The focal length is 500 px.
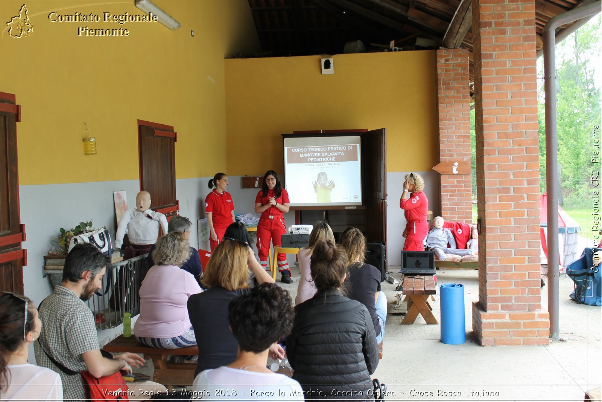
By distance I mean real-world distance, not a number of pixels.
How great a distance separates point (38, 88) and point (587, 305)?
19.3 ft

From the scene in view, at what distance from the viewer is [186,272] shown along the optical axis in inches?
123

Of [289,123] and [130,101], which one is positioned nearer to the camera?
[130,101]

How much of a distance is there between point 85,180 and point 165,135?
192 cm

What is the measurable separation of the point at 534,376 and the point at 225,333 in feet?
8.41

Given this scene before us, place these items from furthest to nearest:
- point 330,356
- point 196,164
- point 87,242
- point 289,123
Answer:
point 289,123 > point 196,164 > point 87,242 > point 330,356

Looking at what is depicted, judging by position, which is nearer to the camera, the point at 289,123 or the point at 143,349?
the point at 143,349

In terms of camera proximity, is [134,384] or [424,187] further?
[424,187]

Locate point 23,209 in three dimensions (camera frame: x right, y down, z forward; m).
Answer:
(-2.09, 0.06, 3.76)

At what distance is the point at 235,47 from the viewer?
9.49 m

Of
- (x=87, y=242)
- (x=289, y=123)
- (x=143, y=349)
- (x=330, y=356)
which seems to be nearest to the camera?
(x=330, y=356)

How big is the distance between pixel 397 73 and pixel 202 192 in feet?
12.9

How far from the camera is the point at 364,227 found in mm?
9094

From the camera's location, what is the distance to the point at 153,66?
6082mm

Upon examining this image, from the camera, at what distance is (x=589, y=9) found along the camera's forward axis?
163 inches

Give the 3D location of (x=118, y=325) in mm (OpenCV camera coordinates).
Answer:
(-1770, 1207, 4844)

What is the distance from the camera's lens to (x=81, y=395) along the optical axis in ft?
7.31

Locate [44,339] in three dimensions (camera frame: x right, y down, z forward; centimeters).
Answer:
(-112, 60, 219)

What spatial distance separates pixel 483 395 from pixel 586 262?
3381mm

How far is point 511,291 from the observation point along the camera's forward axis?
4.44 m

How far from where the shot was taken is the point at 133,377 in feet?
9.33

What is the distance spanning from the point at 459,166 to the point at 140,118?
17.1 feet

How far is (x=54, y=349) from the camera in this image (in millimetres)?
2195
